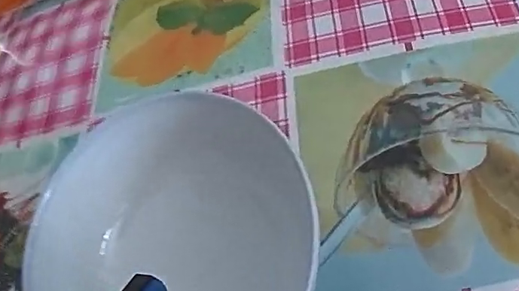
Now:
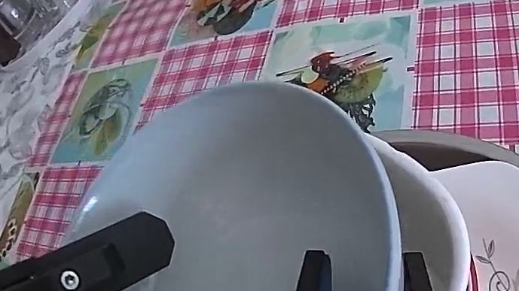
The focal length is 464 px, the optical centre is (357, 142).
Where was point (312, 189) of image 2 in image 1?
out of view
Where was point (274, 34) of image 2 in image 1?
out of view
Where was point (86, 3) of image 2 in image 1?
out of view
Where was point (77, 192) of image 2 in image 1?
out of view
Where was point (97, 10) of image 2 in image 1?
out of view
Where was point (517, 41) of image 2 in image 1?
hidden
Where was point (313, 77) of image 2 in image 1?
out of view
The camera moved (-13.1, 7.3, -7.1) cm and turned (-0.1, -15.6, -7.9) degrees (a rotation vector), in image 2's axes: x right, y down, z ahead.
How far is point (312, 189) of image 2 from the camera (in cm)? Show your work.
Match in image 1: out of view, so can't triangulate
Estimated depth ~ 14.1 cm
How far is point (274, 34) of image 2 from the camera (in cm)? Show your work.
Match in image 1: out of view, so can't triangulate
Estimated depth ~ 37.9 cm
